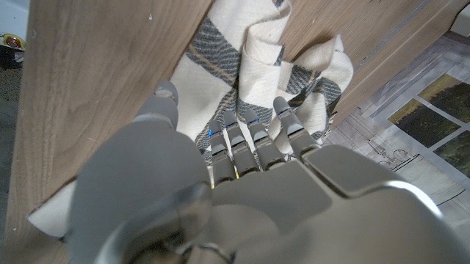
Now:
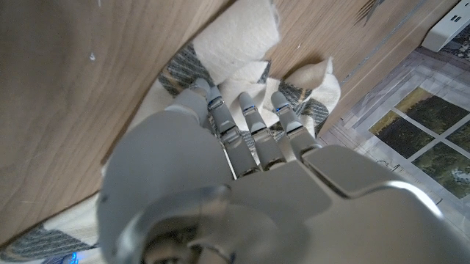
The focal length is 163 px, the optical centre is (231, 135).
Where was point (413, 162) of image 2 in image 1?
[434, 151]
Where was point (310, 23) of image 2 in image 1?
out of view
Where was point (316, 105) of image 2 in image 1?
[327, 83]
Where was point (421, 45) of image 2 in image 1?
[450, 29]
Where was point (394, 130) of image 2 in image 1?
[416, 118]
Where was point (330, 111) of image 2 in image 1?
[342, 90]
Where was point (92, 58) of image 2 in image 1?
[150, 18]
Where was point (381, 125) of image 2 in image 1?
[401, 113]
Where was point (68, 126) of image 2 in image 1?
[127, 75]
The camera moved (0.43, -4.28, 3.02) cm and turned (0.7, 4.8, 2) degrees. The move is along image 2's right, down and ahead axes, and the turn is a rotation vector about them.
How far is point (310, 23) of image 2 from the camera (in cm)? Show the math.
In image 1: out of view, so can't triangulate
Depth by eye ~ 18.7 cm
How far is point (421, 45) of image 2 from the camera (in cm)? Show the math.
In image 1: (450, 29)
Lens distortion: small, but non-square pixels can throw off triangulation
Depth by eye ~ 48.2 cm
